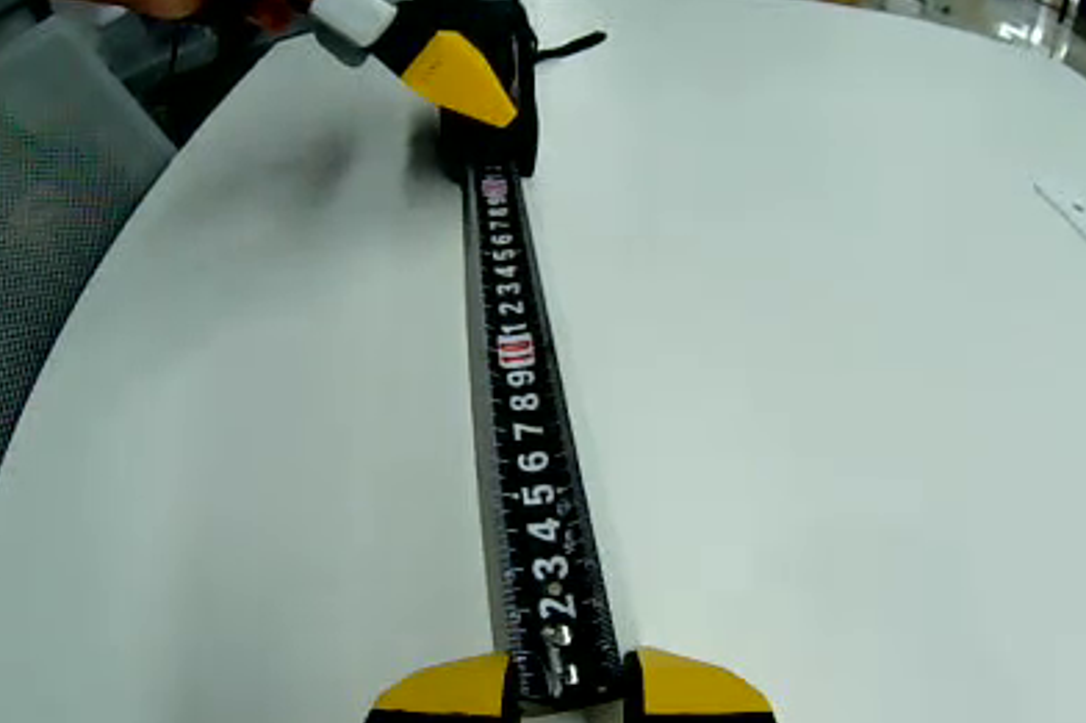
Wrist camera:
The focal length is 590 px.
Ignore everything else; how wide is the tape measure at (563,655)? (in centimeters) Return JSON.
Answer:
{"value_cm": 2.4}
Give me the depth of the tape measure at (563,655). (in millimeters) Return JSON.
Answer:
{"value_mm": 110}
